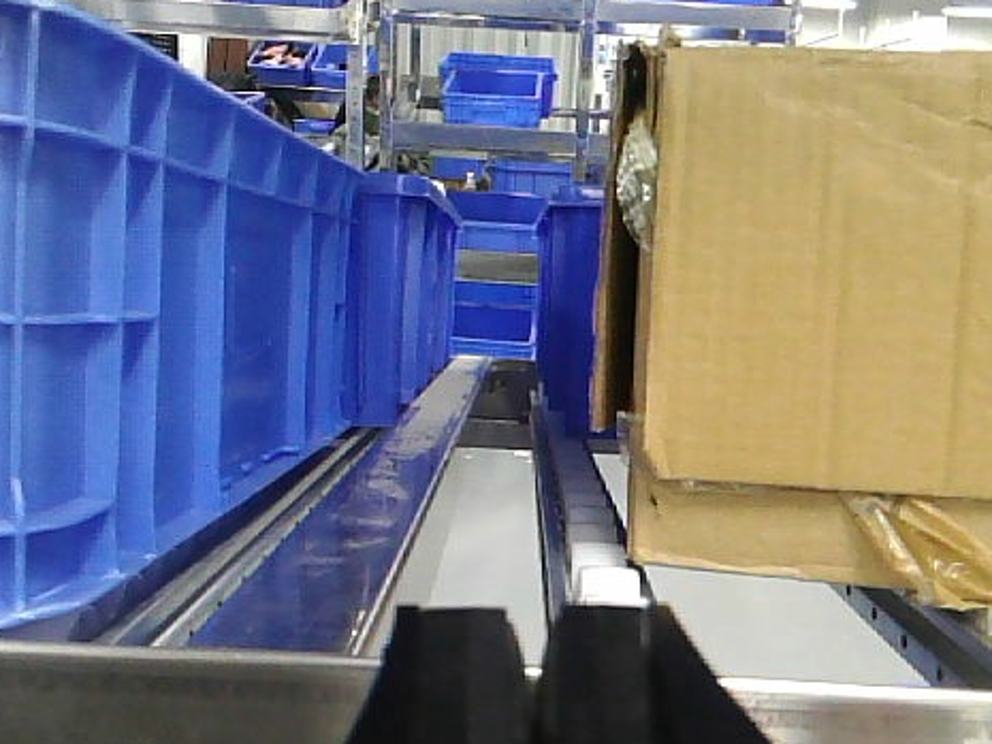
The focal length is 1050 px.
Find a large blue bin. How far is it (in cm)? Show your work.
Position in the image: (97, 250)
Edges: (103, 24), (103, 593)
Span in the image = 593 − 24 = 569 px
Physical span ≈ 15.8 cm
Depth = focal length × physical span ÷ span in the image = 1050 × 15.8 ÷ 569 = 29.2 cm
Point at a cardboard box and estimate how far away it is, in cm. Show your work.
Position in the image: (922, 280)
Edges: (903, 584), (908, 53)
Span in the image = √((908 − 903)² + (584 − 53)²) = 531 px
Physical span ≈ 18.4 cm
Depth = focal length × physical span ÷ span in the image = 1050 × 18.4 ÷ 531 = 36.4 cm
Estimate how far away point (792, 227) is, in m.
0.37
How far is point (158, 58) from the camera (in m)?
0.31
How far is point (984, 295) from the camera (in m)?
0.36
